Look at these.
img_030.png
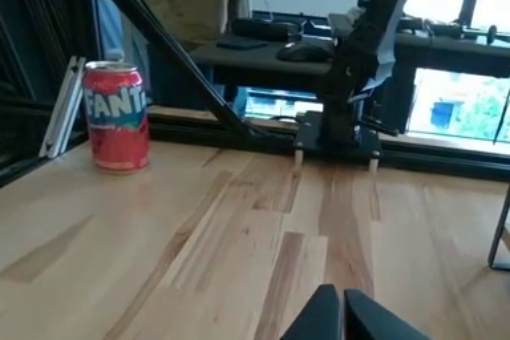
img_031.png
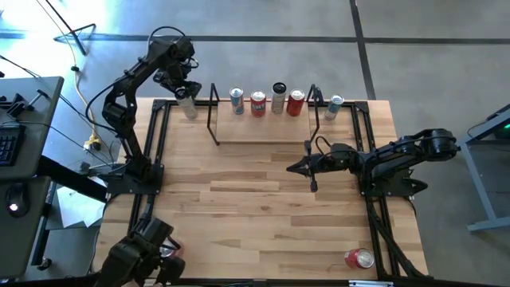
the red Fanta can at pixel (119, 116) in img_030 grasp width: 0.064 m
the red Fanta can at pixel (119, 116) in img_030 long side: 0.123 m
